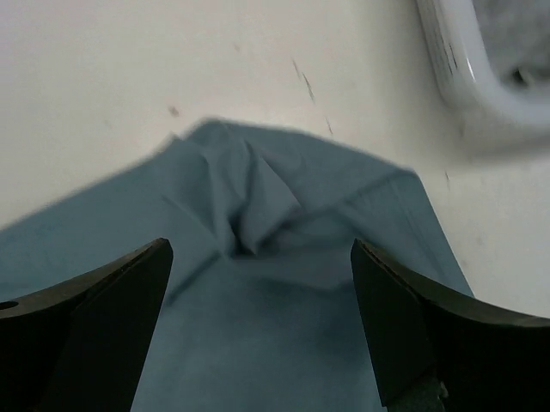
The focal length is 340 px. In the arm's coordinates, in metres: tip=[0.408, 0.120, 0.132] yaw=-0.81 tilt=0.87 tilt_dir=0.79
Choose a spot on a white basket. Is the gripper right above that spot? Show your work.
White basket: at (468, 83)
Where the gripper would land: (272, 230)
Offset right in the picture ≈ 0.103 m
Offset up in the picture ≈ 0.082 m
Picture right, in the arm's axes = (cos(yaw), sin(yaw)) = (cos(-0.81), sin(-0.81)) = (0.689, -0.724)
Picture up, in the arm's axes = (-sin(yaw), cos(yaw)) = (0.724, 0.689)
Move = offset right × picture right + offset up × picture up = 0.103 × (0.689, -0.724) + 0.082 × (0.724, 0.689) = (0.130, -0.018) m
Target = tip + move = (0.408, 0.120) + (0.130, -0.018) = (0.538, 0.102) m
Length of the move = √(0.130² + (-0.018)²) = 0.131 m
Lined up (within 0.02 m)? 0.131 ≥ 0.02, so no
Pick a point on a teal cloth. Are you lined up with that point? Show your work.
Teal cloth: at (260, 209)
Where the gripper would land: (272, 230)
Offset right in the picture ≈ -0.010 m
Offset up in the picture ≈ 0.016 m
Picture right, in the arm's axes = (cos(yaw), sin(yaw)) = (cos(-0.81), sin(-0.81)) = (0.689, -0.724)
Picture up, in the arm's axes = (-sin(yaw), cos(yaw)) = (0.724, 0.689)
Move = offset right × picture right + offset up × picture up = -0.010 × (0.689, -0.724) + 0.016 × (0.724, 0.689) = (0.005, 0.018) m
Target = tip + move = (0.408, 0.120) + (0.005, 0.018) = (0.413, 0.138) m
Length of the move = √(0.005² + 0.018²) = 0.019 m
Lined up (within 0.02 m)? 0.019 < 0.02, so yes
